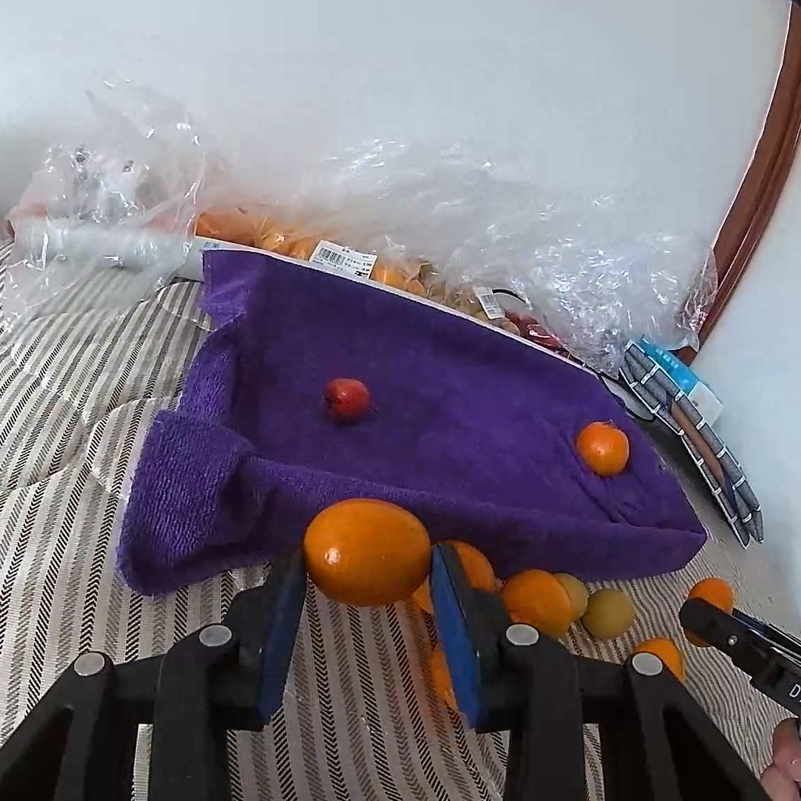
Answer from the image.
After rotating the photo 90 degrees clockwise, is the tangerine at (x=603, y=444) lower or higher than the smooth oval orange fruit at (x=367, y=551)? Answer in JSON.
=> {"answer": "lower"}
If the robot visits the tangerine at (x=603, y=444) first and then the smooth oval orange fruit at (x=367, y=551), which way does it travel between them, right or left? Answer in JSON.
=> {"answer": "left"}
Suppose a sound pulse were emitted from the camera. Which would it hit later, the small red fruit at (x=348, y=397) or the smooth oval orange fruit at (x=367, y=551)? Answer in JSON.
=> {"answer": "the small red fruit"}
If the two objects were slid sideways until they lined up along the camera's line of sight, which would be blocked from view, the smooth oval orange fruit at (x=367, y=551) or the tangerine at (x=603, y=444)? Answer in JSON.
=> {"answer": "the tangerine"}
